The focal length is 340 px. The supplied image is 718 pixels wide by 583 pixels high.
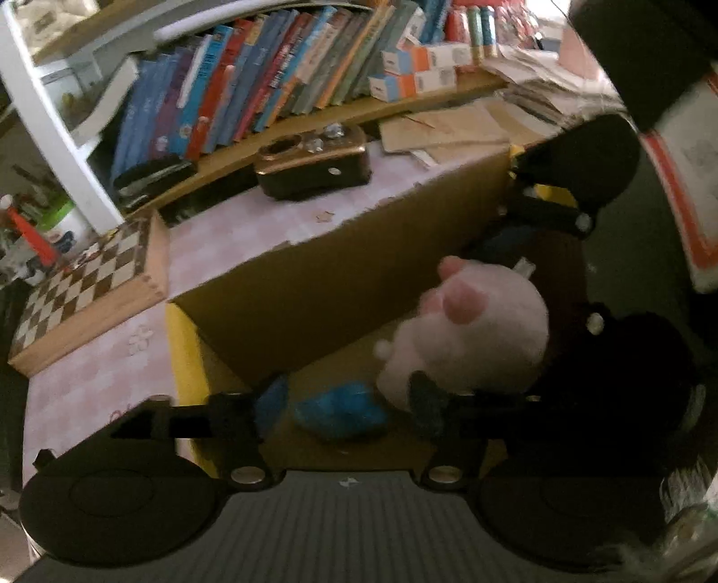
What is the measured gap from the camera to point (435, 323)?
0.156m

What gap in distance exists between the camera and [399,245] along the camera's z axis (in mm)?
202

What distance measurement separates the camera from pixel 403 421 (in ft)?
0.694

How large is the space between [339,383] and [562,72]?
57.3 cm

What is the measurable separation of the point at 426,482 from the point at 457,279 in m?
0.112

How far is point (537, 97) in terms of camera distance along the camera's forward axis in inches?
15.91

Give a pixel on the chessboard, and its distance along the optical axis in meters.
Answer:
(89,287), 0.311 meters

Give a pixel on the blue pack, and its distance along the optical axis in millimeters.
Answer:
[341, 410], 196 millimeters

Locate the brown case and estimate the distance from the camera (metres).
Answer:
(314, 161), 0.353 metres

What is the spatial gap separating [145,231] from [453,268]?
1.168 feet

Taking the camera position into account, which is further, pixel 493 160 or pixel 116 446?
pixel 493 160

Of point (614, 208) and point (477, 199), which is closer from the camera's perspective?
point (614, 208)

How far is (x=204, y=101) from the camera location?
1.302 feet

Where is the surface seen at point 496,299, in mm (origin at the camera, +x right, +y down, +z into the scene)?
(68, 0, 142)

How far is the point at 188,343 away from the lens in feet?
0.495

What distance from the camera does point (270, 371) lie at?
23.2cm

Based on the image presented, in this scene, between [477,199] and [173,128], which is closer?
[477,199]

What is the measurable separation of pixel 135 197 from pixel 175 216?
0.232ft

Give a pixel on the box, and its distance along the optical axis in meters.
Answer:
[359, 278], 0.206 meters

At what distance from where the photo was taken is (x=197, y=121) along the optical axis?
0.413 metres

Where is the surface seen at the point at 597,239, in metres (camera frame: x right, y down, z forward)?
(0.090, -0.021, 0.095)
